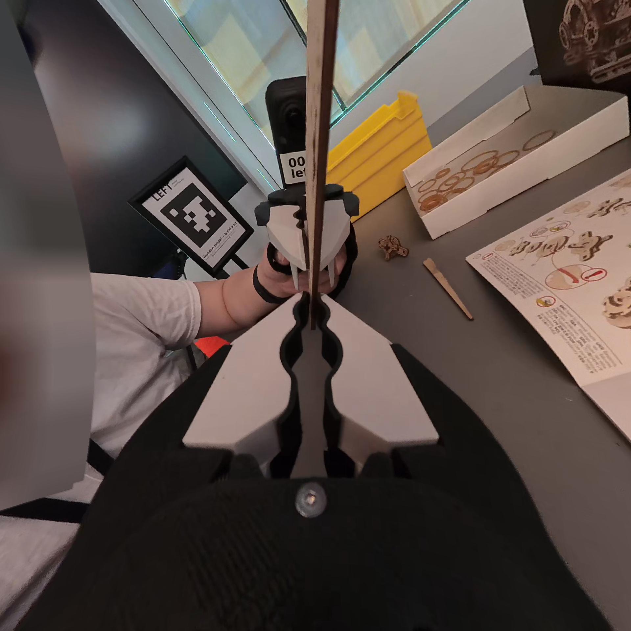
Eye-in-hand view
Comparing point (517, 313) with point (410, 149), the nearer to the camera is point (517, 313).
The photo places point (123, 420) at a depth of 0.308 m.
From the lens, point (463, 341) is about 0.200 m away.
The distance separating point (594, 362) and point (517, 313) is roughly 0.057 m.
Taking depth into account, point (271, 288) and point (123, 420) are 0.233 m apart.
